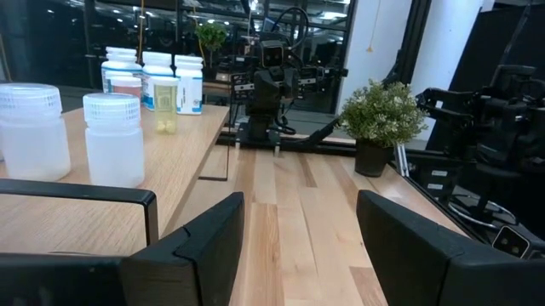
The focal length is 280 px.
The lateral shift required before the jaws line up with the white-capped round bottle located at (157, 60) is 7.2 in to the left.
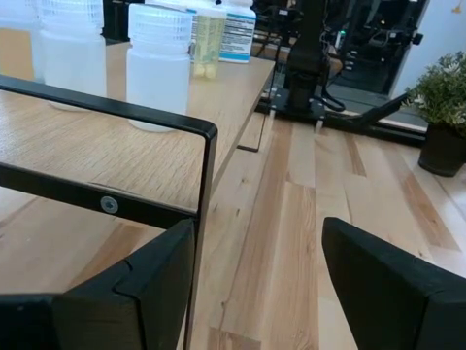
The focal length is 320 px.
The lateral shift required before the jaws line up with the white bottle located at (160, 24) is 1.7 in to the left.
